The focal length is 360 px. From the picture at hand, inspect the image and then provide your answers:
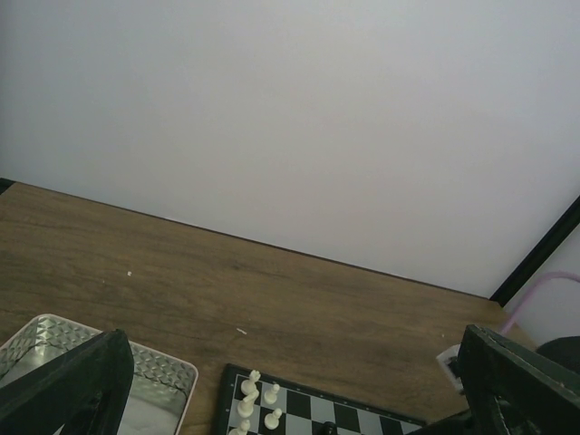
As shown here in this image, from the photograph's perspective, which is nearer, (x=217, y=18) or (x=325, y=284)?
(x=217, y=18)

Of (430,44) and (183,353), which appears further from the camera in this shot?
(430,44)

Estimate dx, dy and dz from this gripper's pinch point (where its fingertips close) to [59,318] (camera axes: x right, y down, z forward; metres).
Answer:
(-0.235, 0.063, 0.256)

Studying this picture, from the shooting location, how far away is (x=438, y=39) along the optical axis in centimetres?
60.7

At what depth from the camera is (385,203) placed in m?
0.762

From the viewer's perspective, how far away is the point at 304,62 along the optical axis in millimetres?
589

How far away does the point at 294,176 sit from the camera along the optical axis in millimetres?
692

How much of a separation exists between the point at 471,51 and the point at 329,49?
0.862 feet

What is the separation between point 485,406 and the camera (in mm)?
83

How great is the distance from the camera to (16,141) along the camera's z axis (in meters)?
0.576

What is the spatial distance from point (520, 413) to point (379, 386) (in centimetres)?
49.5

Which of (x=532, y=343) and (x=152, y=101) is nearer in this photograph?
(x=152, y=101)

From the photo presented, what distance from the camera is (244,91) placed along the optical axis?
0.596m

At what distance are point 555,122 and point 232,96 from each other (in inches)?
26.09

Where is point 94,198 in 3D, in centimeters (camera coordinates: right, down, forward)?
(-36.4, -4.2, 64.5)

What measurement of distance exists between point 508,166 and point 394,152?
27.8cm

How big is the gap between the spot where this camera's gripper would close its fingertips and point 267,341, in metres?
0.437

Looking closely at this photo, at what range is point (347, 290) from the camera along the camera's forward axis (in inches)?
27.69

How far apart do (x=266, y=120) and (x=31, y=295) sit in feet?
1.413

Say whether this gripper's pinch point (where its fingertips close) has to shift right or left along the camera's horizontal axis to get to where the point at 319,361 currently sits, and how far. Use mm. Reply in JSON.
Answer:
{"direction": "right", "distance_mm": 37}

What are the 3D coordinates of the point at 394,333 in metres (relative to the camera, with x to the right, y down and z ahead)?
(0.184, 0.204, 0.645)

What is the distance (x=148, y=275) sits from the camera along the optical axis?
52.0 centimetres

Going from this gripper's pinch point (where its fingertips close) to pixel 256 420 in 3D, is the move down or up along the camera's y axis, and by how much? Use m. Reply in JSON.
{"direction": "down", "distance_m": 0.181}

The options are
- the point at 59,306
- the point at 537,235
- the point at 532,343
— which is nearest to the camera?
the point at 59,306

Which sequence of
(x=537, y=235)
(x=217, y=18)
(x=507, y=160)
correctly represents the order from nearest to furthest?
(x=217, y=18) → (x=507, y=160) → (x=537, y=235)

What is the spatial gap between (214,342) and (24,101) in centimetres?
47.5

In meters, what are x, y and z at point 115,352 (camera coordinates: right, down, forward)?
(-0.044, 0.033, 0.087)
